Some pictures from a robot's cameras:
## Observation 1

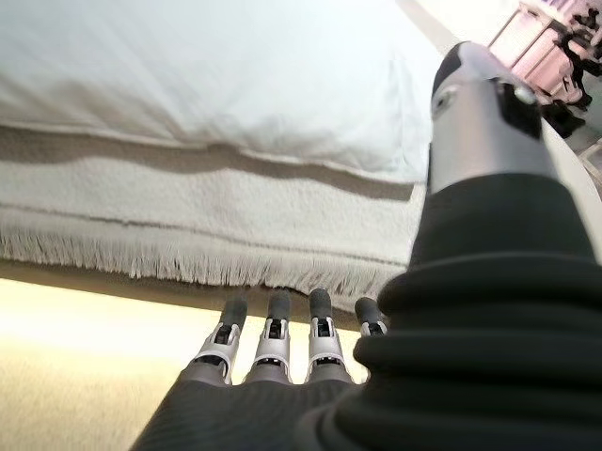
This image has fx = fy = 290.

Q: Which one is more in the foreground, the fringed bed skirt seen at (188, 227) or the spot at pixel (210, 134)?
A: Of the two, the fringed bed skirt seen at (188, 227) and the spot at pixel (210, 134), the one nearest the camera is the spot at pixel (210, 134).
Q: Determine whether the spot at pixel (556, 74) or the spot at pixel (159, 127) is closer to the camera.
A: Looking at the spot at pixel (556, 74) and the spot at pixel (159, 127), the camera sits closer to the spot at pixel (159, 127).
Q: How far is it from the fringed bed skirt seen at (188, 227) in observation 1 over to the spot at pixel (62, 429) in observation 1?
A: A straight line from the fringed bed skirt seen at (188, 227) in observation 1 to the spot at pixel (62, 429) in observation 1 would be 13 inches long.
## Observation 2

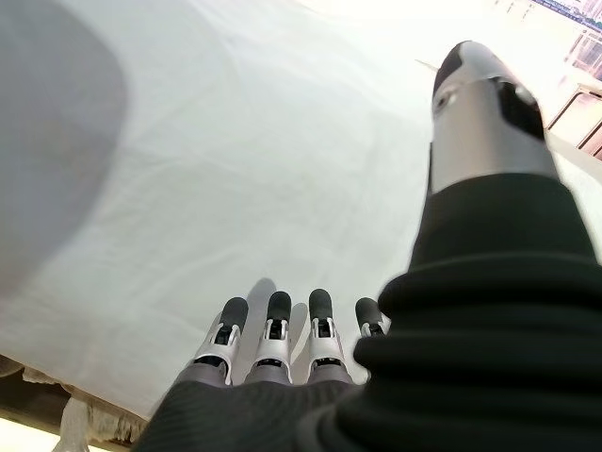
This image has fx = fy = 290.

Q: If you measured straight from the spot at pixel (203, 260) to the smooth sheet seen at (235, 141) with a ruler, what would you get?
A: The vector from the spot at pixel (203, 260) to the smooth sheet seen at (235, 141) has a length of 4 inches.
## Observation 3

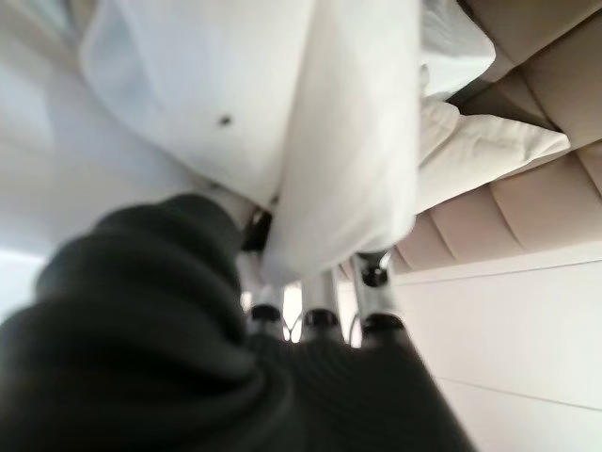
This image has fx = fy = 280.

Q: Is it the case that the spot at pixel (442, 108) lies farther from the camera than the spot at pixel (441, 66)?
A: yes
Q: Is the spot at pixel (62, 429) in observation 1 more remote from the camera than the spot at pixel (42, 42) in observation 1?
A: yes
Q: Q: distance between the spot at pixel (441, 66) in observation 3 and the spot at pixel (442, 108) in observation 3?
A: The direct distance between the spot at pixel (441, 66) in observation 3 and the spot at pixel (442, 108) in observation 3 works out to 4 inches.
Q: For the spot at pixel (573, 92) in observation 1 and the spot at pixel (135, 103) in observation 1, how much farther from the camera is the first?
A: The camera's distance to the spot at pixel (573, 92) in observation 1 is greater than its distance to the spot at pixel (135, 103) in observation 1 by 72 inches.
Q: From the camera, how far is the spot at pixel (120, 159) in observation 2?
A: The distance from the camera to the spot at pixel (120, 159) in observation 2 is 8 inches.
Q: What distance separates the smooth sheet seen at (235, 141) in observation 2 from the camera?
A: Measured from the camera, the smooth sheet seen at (235, 141) in observation 2 is 9 inches away.
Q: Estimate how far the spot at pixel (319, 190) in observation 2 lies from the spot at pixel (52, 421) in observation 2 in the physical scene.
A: Straight-line distance, the spot at pixel (52, 421) in observation 2 to the spot at pixel (319, 190) in observation 2: 12 inches.
